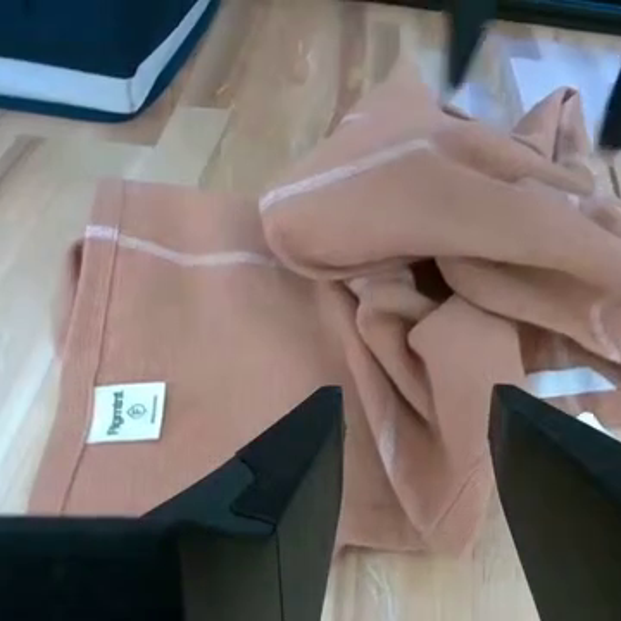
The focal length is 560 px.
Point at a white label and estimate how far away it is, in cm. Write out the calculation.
Position in the image: (128, 404)
Edges: (94, 413), (163, 413)
Size in pixels = 163 − 94 = 69 px
True size ≈ 3.0 cm
Depth = focal length × true size ÷ size in pixels = 560 × 3.0 ÷ 69 = 24.3 cm
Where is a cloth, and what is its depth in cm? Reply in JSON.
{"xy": [439, 268], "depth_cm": 26.3}
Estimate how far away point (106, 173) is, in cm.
35.4
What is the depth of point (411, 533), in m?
0.231
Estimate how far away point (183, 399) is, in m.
0.258
